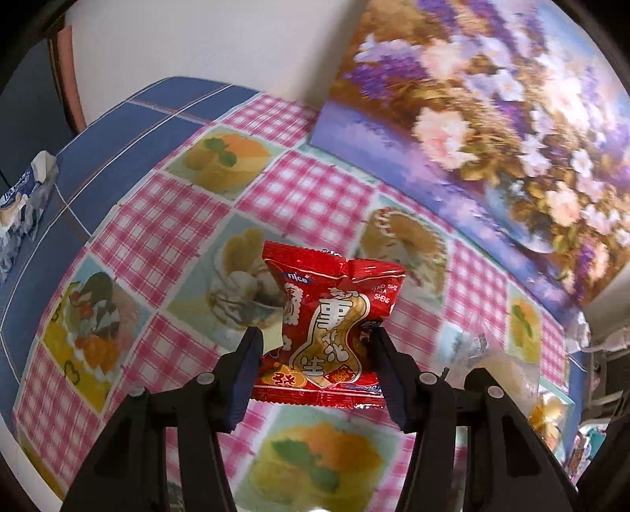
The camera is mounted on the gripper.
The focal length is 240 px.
<question>distance from camera to the surface at (x=434, y=134)?</question>
<answer>9.0 in.</answer>
<question>Please report the distance between the lens and the surface at (x=244, y=177).</question>
<answer>10.0 in.</answer>
<question>What distance separates the bench @ (x=165, y=236) from the red peanut packet @ (x=335, y=323)?</question>
<answer>7.7 in.</answer>
